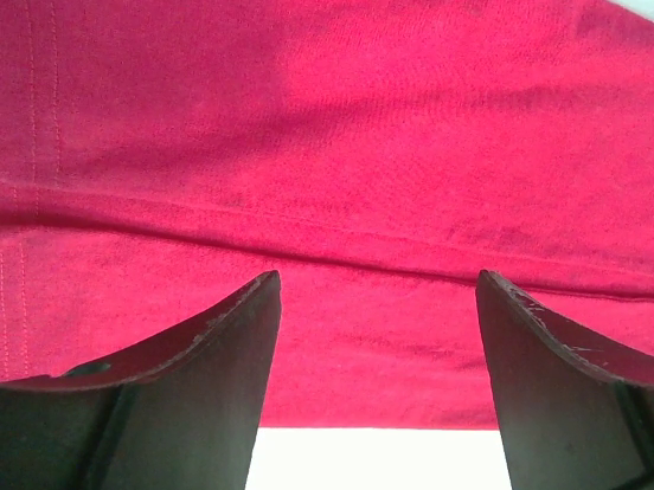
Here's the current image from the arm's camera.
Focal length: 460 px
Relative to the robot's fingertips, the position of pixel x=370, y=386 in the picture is lower.
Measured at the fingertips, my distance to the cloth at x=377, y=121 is 63 millimeters.
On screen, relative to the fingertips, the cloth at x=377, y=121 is higher.
